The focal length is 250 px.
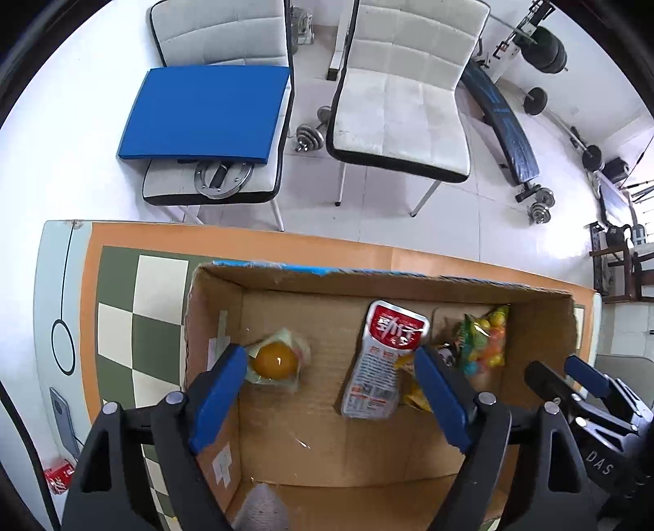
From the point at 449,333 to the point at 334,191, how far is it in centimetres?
87.3

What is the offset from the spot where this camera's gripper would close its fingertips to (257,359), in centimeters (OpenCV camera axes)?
(-6.2, 3.8, 7.3)

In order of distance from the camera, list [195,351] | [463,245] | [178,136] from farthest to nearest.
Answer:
[463,245], [178,136], [195,351]

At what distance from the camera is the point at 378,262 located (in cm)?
24.8

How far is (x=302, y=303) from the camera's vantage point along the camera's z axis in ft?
0.79

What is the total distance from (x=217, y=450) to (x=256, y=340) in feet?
0.38

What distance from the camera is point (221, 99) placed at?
49.7 cm

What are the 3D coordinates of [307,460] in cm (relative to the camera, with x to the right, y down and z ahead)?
(-2.5, 20.8, 22.6)

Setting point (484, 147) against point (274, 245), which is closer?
point (274, 245)

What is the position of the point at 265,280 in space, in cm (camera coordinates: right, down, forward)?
(-4.9, 0.3, 18.8)

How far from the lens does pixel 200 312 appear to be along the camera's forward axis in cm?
15.3

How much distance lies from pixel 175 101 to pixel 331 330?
720 millimetres

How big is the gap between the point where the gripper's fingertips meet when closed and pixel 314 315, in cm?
11.2

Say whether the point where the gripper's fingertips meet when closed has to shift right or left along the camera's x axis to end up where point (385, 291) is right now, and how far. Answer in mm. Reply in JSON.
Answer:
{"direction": "right", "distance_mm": 47}

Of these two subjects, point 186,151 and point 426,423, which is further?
point 186,151

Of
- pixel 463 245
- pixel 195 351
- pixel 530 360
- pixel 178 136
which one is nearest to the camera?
pixel 195 351

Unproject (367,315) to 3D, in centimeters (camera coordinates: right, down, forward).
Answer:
(3.7, 3.8, 23.8)

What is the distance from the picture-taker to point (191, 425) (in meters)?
0.06

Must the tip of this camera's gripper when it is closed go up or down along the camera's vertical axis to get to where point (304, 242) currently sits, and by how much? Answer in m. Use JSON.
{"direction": "up", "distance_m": 0.069}

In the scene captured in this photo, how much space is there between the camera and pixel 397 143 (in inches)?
23.98

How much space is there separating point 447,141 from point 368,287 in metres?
0.67

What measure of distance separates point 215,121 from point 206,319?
585 millimetres

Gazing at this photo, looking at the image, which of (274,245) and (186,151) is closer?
(274,245)

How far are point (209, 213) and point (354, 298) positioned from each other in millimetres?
925

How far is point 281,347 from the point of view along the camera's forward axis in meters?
0.21

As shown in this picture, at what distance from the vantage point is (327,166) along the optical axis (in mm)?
1016

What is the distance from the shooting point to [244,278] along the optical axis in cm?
17.9
